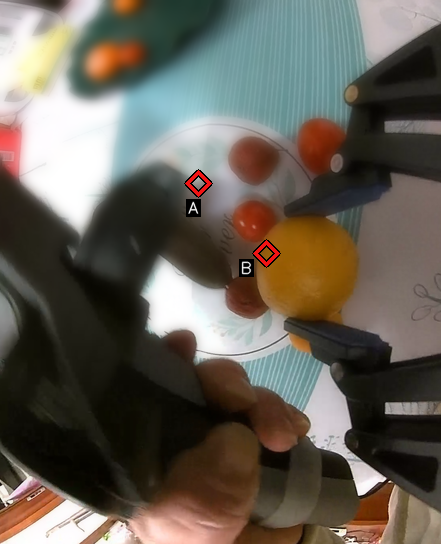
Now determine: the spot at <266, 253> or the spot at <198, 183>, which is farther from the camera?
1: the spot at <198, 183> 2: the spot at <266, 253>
1
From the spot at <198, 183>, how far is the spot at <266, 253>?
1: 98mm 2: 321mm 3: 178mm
1
